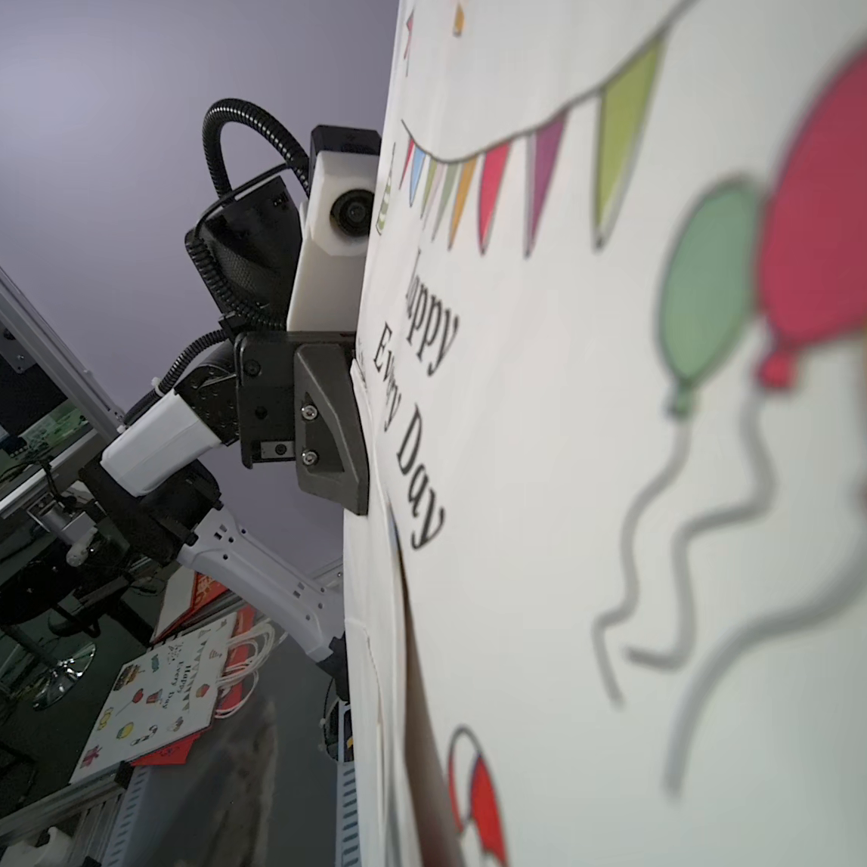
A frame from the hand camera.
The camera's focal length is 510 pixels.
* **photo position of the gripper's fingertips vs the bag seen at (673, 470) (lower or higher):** Lower.
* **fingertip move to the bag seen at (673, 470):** Right 2cm / up 7cm / back 3cm.
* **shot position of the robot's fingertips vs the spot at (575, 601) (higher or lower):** Lower.
